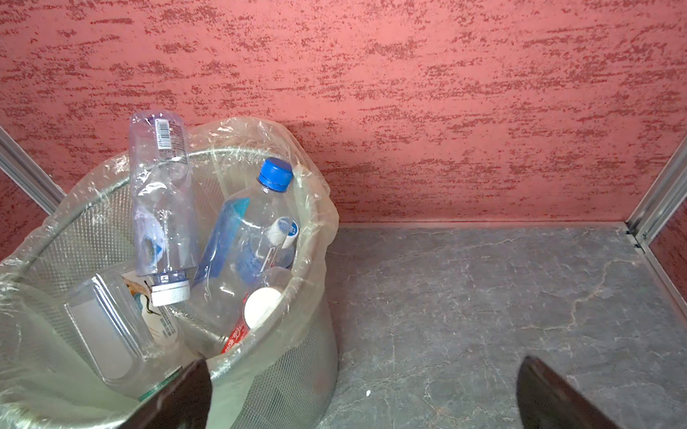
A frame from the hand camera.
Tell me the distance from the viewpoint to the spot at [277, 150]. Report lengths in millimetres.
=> Its depth is about 337 mm.
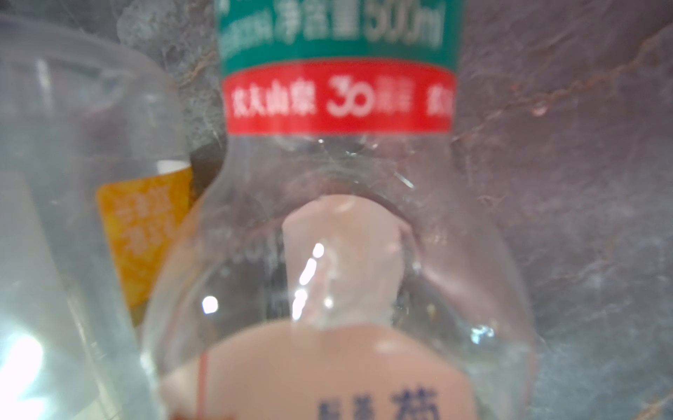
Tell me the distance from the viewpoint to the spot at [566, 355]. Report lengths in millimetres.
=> Its depth is about 94 mm.
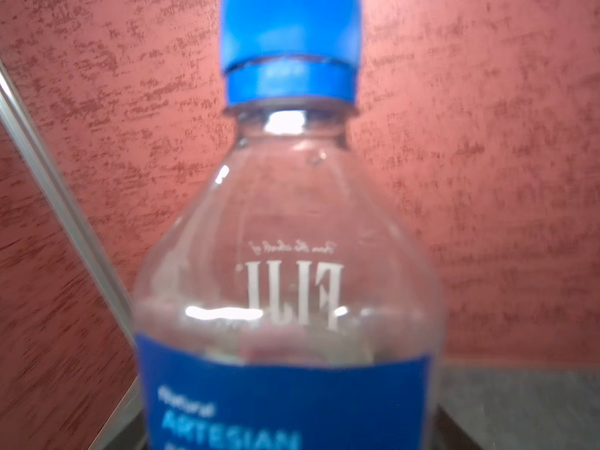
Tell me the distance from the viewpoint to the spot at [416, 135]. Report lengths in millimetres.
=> Its depth is about 409 mm.
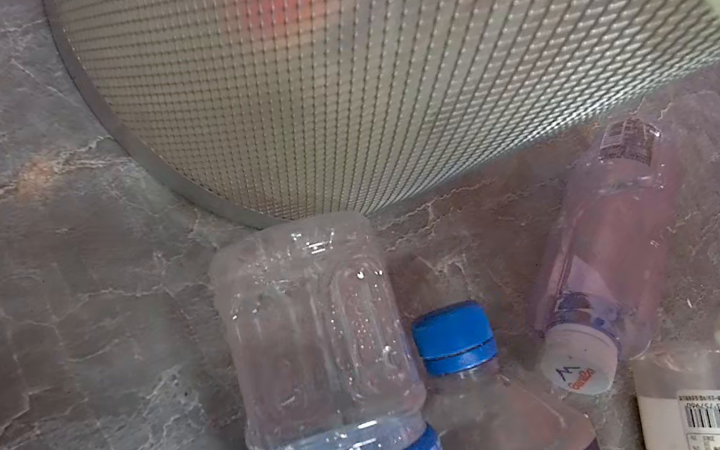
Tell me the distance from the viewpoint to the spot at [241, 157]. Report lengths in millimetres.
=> Its depth is about 172 mm.
